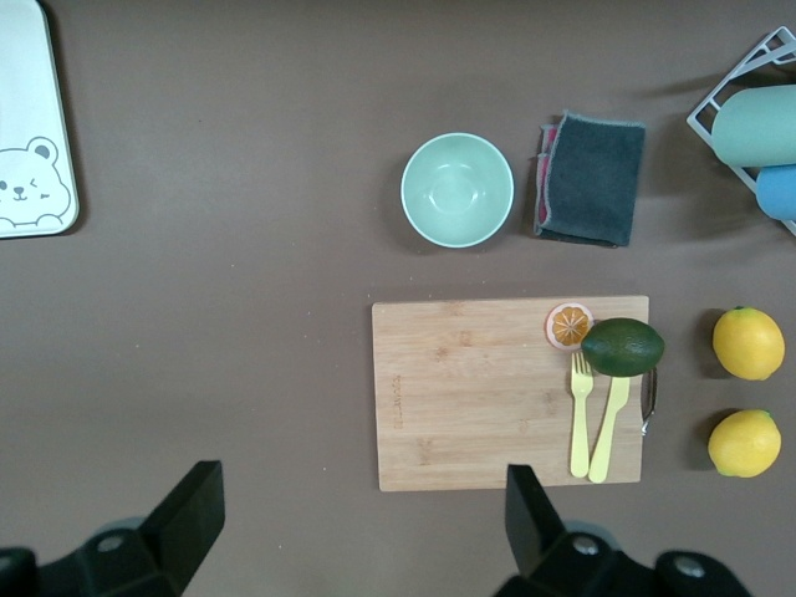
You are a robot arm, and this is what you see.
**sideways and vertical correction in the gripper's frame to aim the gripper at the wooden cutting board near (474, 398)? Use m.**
0.104 meters to the right, then 0.109 meters down

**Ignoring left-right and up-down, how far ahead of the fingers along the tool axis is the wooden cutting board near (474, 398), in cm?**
41.4 centimeters

